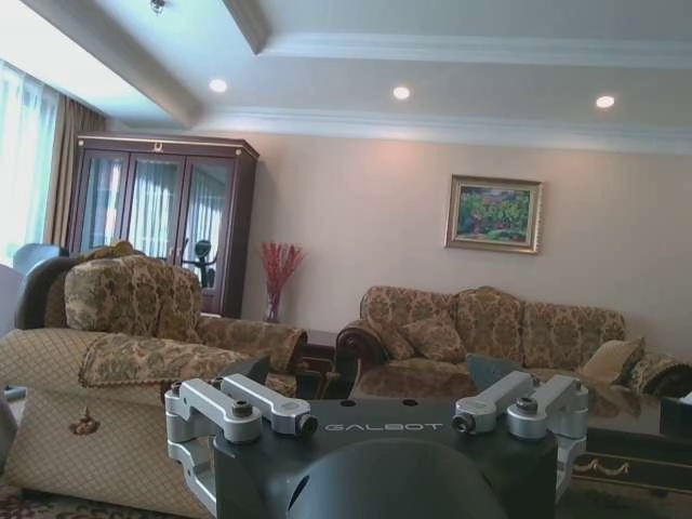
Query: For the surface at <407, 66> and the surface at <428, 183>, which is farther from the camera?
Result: The surface at <428, 183>
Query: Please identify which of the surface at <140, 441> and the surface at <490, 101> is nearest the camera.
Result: The surface at <140, 441>
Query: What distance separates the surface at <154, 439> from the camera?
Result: About 157 cm
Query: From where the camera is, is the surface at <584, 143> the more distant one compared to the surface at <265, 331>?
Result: Yes
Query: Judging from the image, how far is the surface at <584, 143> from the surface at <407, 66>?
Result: About 179 cm
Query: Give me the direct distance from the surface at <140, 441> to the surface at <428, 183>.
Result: About 298 cm
